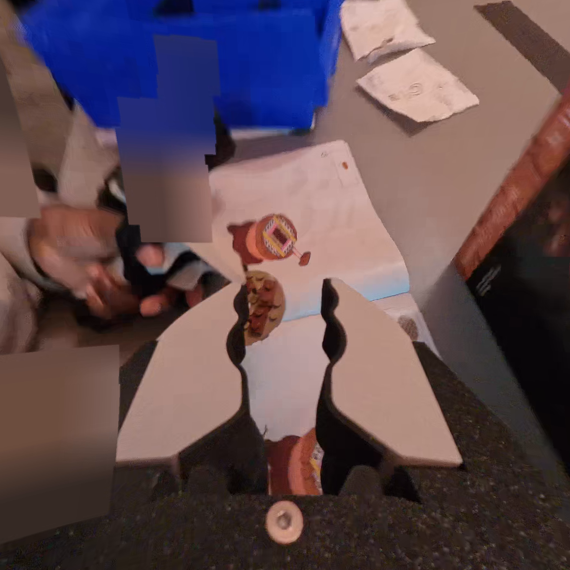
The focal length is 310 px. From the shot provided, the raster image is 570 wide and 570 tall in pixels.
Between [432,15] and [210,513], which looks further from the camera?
[432,15]

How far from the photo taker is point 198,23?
27.9 centimetres

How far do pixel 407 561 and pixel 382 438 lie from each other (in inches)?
0.89

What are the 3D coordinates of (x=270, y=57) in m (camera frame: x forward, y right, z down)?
(0.295, -0.013, -0.200)

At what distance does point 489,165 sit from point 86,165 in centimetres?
43.5

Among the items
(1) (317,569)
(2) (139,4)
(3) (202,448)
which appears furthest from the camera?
(2) (139,4)

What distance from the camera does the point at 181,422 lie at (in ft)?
0.219

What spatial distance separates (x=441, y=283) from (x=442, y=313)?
27 mm

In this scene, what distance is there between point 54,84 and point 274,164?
2.328 m

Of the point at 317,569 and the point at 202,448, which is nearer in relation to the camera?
the point at 317,569

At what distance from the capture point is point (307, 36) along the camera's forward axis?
0.905 ft

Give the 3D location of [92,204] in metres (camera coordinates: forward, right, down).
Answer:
(0.342, -0.207, -0.083)

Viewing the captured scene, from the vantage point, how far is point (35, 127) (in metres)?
1.722

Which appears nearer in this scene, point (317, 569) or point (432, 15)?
point (317, 569)

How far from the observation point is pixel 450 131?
1.108 ft

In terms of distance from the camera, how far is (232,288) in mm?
118

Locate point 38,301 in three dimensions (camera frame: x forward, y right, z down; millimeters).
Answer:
(274, -218, 17)

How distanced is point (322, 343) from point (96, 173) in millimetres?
327

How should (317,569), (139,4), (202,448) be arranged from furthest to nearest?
(139,4) → (202,448) → (317,569)

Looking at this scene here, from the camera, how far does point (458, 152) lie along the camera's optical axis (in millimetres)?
321

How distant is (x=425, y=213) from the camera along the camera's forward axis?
0.287m

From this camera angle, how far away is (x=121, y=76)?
1.087ft

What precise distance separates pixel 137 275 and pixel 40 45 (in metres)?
0.274
